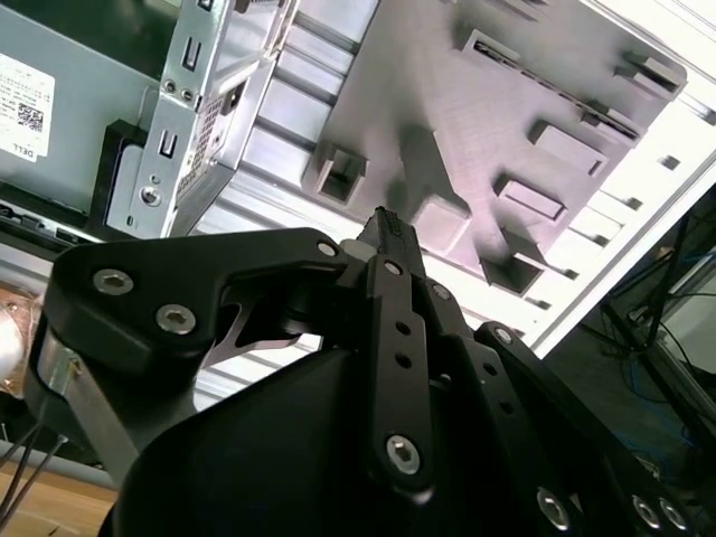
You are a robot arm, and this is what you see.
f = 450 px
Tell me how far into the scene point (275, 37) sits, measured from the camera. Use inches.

approximately 10.5 in

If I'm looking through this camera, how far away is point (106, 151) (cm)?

approximately 18.5 cm

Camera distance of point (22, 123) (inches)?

approximately 7.5 in

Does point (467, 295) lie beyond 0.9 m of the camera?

no

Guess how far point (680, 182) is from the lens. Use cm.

approximately 35.7 cm

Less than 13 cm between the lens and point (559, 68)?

no

